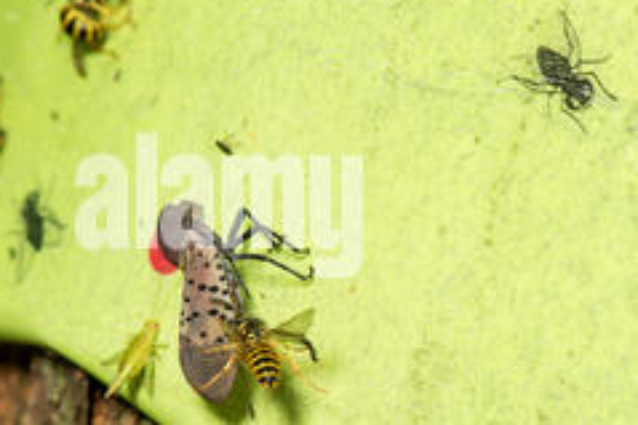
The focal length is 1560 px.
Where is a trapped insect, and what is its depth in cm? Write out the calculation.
Position in the image: (212, 290)
Endpoints: (201, 209), (209, 399)
Size in pixels = √((209 − 201)² + (399 − 209)²) = 190 px
Physical size ≈ 2.5 cm
Depth = focal length × physical size / size in pixels = 1560 × 2.5 / 190 = 20.5 cm
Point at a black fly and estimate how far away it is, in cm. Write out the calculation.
Position in the image: (567, 76)
Endpoints: (561, 14), (585, 132)
Size in pixels = √((585 − 561)² + (132 − 14)²) = 120 px
Physical size ≈ 1.4 cm
Depth = focal length × physical size / size in pixels = 1560 × 1.4 / 120 = 18.2 cm
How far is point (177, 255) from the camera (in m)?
0.208
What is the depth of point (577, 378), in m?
0.185
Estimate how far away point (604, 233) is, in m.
0.184
